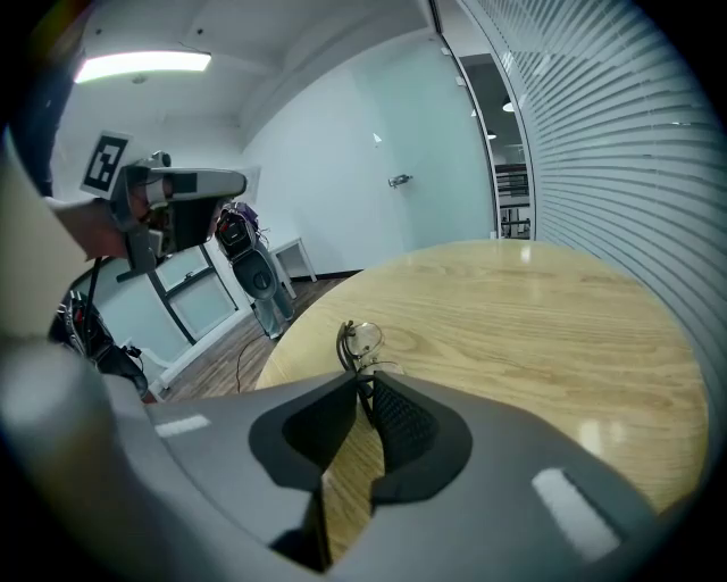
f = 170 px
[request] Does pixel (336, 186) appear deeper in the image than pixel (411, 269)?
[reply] Yes.
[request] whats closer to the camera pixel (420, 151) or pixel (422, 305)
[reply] Pixel (422, 305).
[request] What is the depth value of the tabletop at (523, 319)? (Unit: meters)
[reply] 0.145 m.
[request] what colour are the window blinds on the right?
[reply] white or pale grey
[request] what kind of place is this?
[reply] an office or meeting room
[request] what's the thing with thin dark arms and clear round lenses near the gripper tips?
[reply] a pair of glasses
